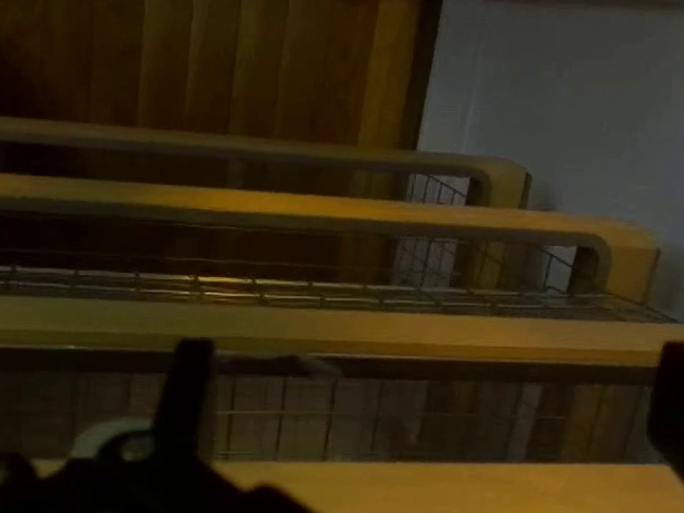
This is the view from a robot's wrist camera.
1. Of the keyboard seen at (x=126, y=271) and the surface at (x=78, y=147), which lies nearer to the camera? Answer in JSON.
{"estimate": null}
2. At which pixel can you see a rail, and how far away, in inches? Answer in JSON.
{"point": [405, 325], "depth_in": 14.3}
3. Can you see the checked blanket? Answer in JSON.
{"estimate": false}
4. Need depth of the surface at (x=277, y=112) from the camera. In inches, please. Answer in JSON.
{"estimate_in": 51.1}
5. From the camera, how far is the surface at (x=169, y=82) (inches)? Answer in JSON.
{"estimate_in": 48.6}
